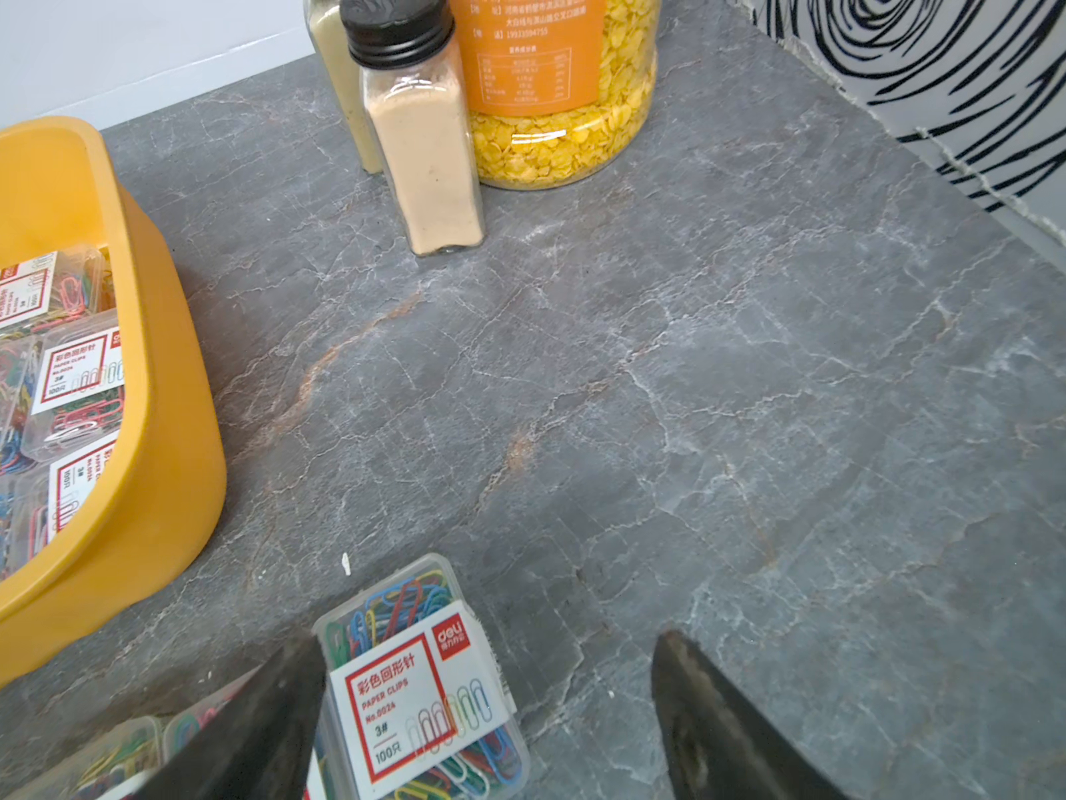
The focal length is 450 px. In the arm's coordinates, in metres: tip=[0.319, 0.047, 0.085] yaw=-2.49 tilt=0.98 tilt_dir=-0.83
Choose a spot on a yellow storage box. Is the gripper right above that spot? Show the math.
Yellow storage box: pixel (18, 195)
Where the gripper would land: (516, 660)
Gap right in the picture ≈ -0.261 m
Gap up in the picture ≈ 0.203 m
Picture right, in the arm's axes = (cos(yaw), sin(yaw)) = (cos(-2.49), sin(-2.49)) = (-0.795, -0.606)
Picture up, in the arm's axes = (-sin(yaw), cos(yaw)) = (0.606, -0.795)
Move = gap right * picture right + gap up * picture up = -0.261 * (-0.795, -0.606) + 0.203 * (0.606, -0.795) = (0.331, -0.003) m
Goal = tip + move = (0.319, 0.047) + (0.331, -0.003) = (0.650, 0.044) m
Distance to move = sqrt(0.331^2 + (-0.003)^2) = 0.331 m
Lined up (within 0.02 m)? 0.331 >= 0.02, so no
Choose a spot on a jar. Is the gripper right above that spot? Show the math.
Jar: pixel (555, 118)
Where the gripper would land: (516, 660)
Gap right in the picture ≈ 0.028 m
Gap up in the picture ≈ 0.221 m
Picture right, in the arm's axes = (cos(yaw), sin(yaw)) = (cos(-2.49), sin(-2.49)) = (-0.795, -0.606)
Picture up, in the arm's axes = (-sin(yaw), cos(yaw)) = (0.606, -0.795)
Move = gap right * picture right + gap up * picture up = 0.028 * (-0.795, -0.606) + 0.221 * (0.606, -0.795) = (0.112, -0.193) m
Goal = tip + move = (0.319, 0.047) + (0.112, -0.193) = (0.431, -0.146) m
Distance to move = sqrt(0.112^2 + (-0.193)^2) = 0.223 m
Lined up (within 0.02 m)? 0.223 >= 0.02, so no
